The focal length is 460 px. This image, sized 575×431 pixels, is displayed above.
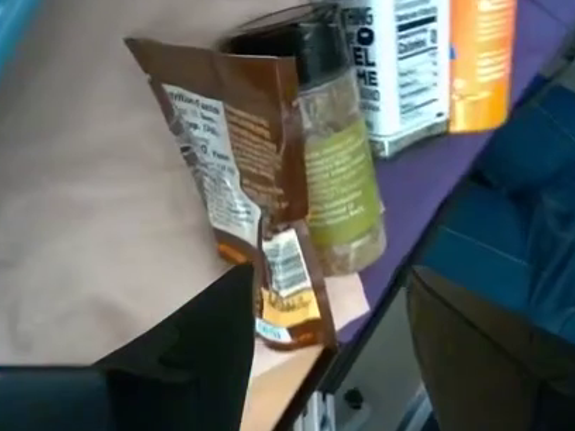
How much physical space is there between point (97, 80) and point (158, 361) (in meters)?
0.127

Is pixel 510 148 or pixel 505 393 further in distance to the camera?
pixel 510 148

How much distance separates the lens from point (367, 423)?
169.3cm

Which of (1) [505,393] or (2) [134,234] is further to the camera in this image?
(2) [134,234]

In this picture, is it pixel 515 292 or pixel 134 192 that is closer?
pixel 134 192

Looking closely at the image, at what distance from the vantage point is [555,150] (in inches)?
26.56

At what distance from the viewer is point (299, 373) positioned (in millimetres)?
278

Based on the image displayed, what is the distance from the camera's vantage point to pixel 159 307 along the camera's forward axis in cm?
20.7

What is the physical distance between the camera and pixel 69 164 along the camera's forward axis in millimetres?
163

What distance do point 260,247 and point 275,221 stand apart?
0.016 metres

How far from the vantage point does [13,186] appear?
157 mm

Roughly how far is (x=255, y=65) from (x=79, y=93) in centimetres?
7.2

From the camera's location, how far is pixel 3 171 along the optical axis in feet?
0.503

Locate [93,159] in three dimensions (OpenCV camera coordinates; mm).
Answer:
(-72, -21, 167)

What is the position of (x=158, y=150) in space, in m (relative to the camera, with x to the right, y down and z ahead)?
(-0.051, -0.026, 0.178)

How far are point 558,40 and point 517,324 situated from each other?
0.763ft

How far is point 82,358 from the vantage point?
0.642 feet
